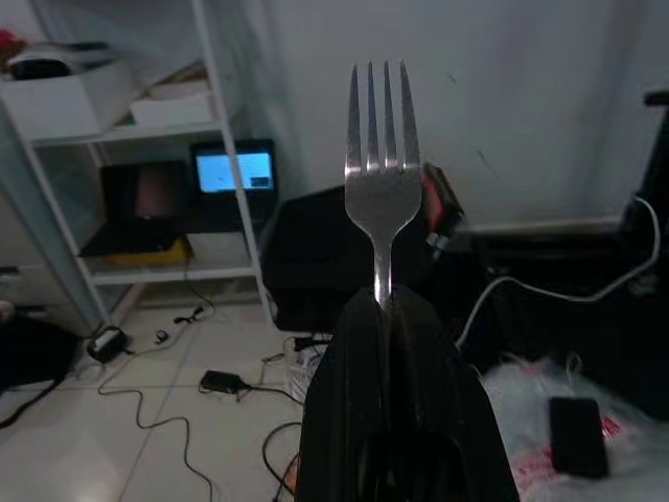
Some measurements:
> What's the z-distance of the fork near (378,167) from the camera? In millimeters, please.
120
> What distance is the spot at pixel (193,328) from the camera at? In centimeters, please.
131.6
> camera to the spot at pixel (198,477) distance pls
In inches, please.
36.9
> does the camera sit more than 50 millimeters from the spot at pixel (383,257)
yep
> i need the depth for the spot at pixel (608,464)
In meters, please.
0.604
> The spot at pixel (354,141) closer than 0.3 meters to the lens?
yep
